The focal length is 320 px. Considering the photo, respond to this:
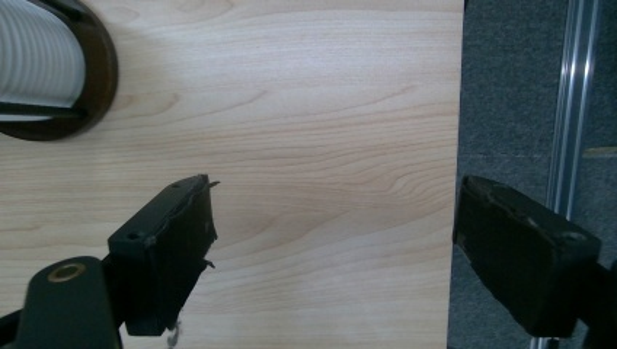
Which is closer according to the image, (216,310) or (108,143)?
(108,143)

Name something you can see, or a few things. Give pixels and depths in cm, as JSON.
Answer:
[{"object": "grey floor", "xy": [510, 87], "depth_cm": 87.0}]

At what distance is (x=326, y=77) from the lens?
23.4 cm

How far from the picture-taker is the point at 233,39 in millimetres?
226

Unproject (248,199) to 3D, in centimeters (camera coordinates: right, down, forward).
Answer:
(-4.7, 2.0, 24.8)

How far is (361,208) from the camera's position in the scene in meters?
0.254

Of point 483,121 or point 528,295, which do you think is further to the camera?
point 483,121

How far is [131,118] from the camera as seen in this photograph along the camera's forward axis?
0.765 feet

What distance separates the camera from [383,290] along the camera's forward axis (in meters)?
0.268

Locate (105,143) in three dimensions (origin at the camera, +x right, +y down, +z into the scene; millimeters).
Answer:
(-151, -23, 235)

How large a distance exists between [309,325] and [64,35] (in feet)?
0.908

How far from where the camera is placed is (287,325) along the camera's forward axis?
0.269 meters

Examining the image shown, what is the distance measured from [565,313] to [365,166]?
0.611 ft

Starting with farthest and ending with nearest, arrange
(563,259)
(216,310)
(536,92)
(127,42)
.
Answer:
(536,92) → (216,310) → (127,42) → (563,259)

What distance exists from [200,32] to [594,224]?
4.066ft

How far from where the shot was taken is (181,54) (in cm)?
22.7

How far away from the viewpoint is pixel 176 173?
0.242 meters

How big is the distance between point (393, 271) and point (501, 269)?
20.0cm
